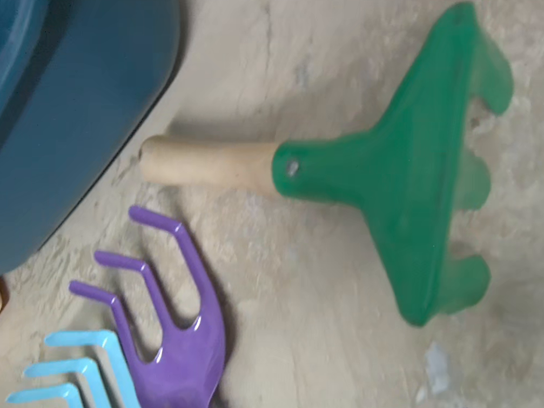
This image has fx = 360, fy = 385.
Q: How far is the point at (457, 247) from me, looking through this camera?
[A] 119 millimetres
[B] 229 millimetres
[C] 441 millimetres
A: A
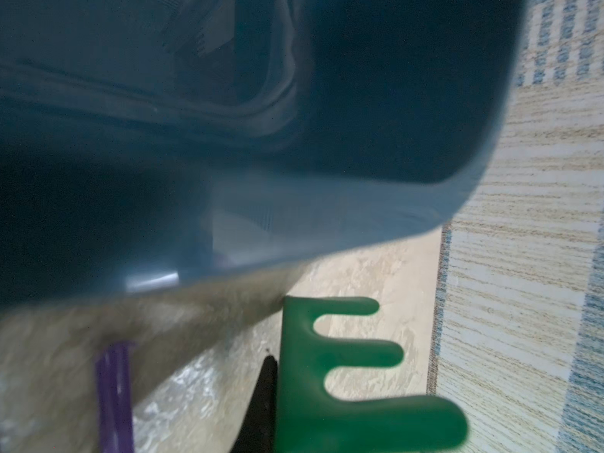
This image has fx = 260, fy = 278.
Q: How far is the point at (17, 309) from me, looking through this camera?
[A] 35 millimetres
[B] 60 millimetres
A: B
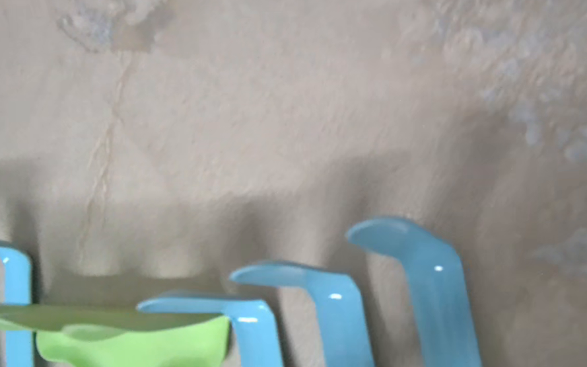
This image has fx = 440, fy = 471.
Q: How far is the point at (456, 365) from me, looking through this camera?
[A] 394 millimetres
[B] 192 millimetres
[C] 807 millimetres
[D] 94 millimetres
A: D
